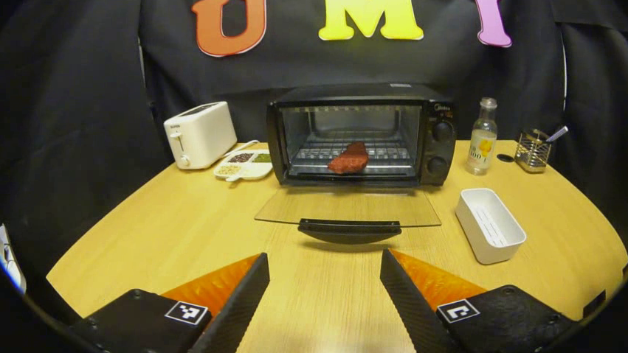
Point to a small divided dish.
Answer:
(244, 166)

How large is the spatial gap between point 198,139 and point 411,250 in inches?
21.44

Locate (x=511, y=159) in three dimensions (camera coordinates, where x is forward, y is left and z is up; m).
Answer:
(0.465, -0.523, 0.038)

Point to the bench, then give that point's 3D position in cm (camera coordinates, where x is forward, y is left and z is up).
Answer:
(167, 233), at (36.4, 27.1, -12.4)

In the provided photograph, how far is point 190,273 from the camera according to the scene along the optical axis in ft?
0.928

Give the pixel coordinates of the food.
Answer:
[349, 160]

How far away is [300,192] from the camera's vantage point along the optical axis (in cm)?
45.8

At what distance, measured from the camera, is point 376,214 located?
375 mm

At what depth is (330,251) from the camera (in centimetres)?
31.4

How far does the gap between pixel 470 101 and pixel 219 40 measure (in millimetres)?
892

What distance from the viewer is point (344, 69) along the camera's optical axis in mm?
648

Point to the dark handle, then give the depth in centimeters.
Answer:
(349, 231), 29.5 centimeters

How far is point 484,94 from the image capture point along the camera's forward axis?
1.992 ft

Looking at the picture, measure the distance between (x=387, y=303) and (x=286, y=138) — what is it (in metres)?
0.361

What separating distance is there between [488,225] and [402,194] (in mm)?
175

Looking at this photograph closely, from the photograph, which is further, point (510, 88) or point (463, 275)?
point (510, 88)

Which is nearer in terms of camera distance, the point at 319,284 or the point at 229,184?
the point at 319,284

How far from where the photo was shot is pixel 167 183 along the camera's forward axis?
54.3cm

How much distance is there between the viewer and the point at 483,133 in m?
0.385

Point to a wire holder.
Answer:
(532, 150)

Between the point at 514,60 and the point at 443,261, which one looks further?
the point at 514,60

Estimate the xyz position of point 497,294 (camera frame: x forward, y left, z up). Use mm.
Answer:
(65, -76, -61)

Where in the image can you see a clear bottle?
(482, 136)
